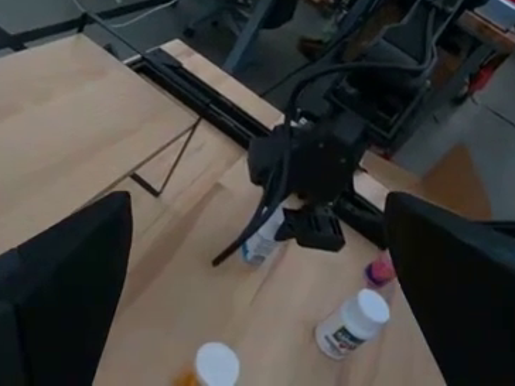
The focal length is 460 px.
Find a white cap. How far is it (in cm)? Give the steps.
Position in the image: (217, 365)
Endpoints: (195, 364), (238, 364)
Span in pixels = 238 − 195 = 43 px
True span ≈ 4.3 cm
Depth = focal length × true span / span in pixels = 460 × 4.3 / 43 = 46.0 cm
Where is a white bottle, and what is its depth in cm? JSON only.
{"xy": [355, 321], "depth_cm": 53.8}
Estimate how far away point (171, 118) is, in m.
0.551
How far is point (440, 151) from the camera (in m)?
3.207
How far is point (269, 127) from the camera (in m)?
0.901
